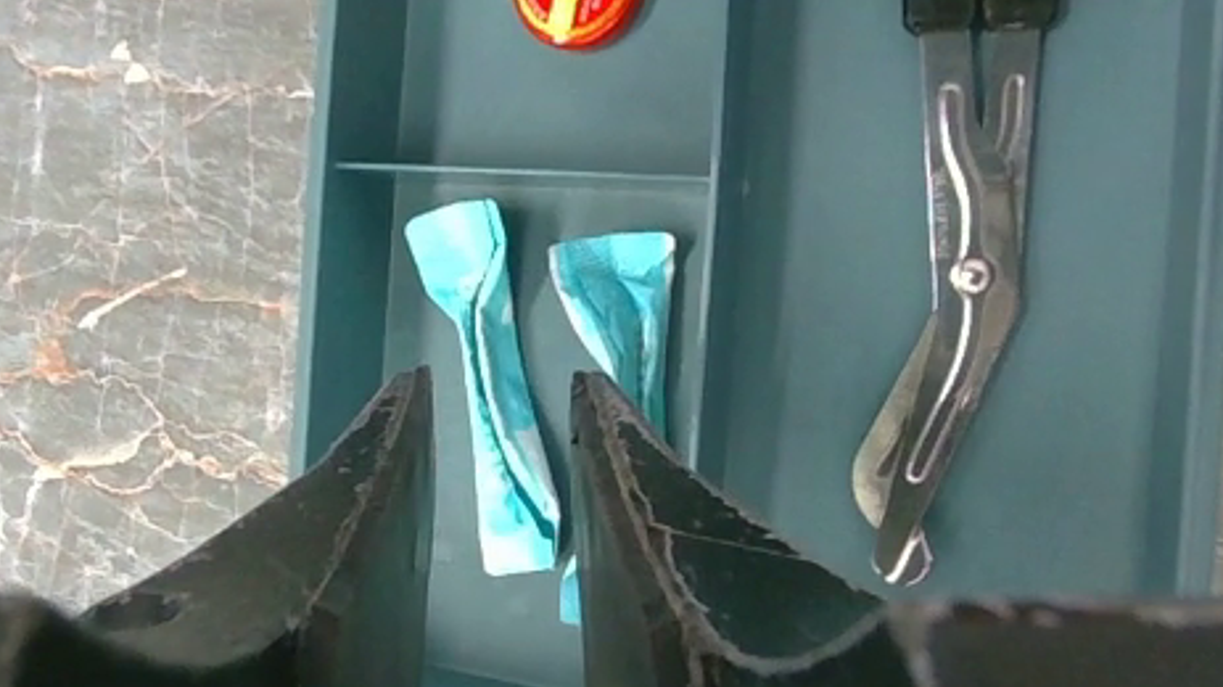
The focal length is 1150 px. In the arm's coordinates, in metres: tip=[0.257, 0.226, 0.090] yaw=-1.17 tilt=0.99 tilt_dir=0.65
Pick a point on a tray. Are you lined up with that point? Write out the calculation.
Tray: at (762, 162)
Where the gripper would land if lowered vertically: (652, 373)
Offset right in the picture ≈ 0.022 m
Offset up in the picture ≈ 0.039 m
Picture right, in the arm's axes = (cos(yaw), sin(yaw)) = (cos(-1.17), sin(-1.17)) = (0.390, -0.921)
Picture up, in the arm's axes = (-sin(yaw), cos(yaw)) = (0.921, 0.390)
Move = offset right × picture right + offset up × picture up = 0.022 × (0.390, -0.921) + 0.039 × (0.921, 0.390) = (0.044, -0.005) m
Target = tip + move = (0.257, 0.226) + (0.044, -0.005) = (0.301, 0.221) m
Length of the move = √(0.044² + (-0.005)²) = 0.044 m
Lined up (within 0.02 m)? 0.044 ≥ 0.02, so no
